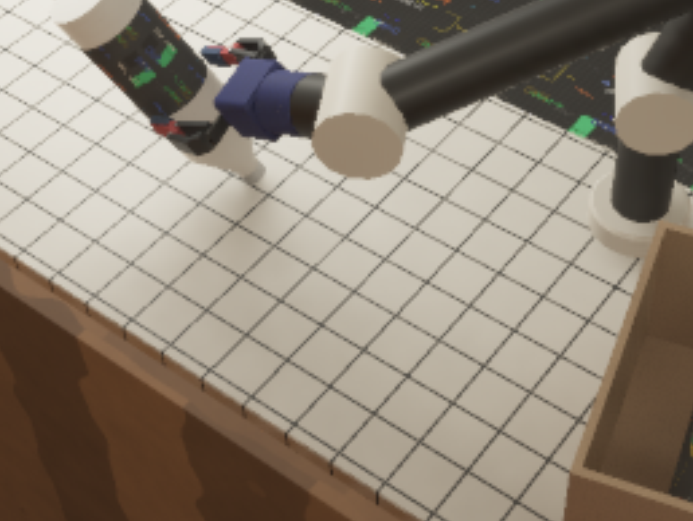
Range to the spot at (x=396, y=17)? 2.82 m
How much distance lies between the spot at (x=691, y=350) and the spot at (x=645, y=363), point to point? 0.05 m
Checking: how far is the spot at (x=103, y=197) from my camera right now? 1.58 m
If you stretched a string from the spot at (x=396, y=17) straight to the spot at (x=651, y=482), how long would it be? 1.70 m
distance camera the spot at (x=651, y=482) 1.30 m
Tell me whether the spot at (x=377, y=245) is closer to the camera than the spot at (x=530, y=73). no
